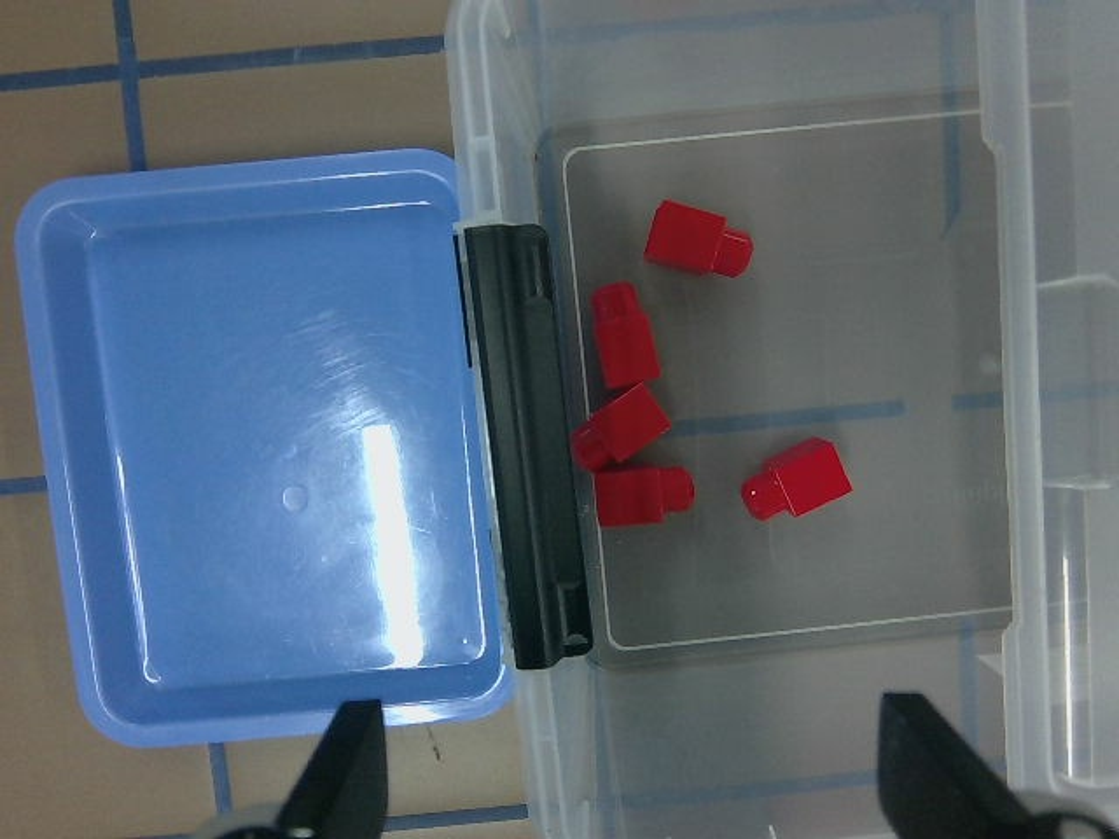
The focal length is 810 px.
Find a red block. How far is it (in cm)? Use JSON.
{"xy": [801, 479], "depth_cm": 46.5}
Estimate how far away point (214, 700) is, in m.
0.500
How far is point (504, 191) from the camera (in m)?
0.319
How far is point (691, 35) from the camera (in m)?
0.475
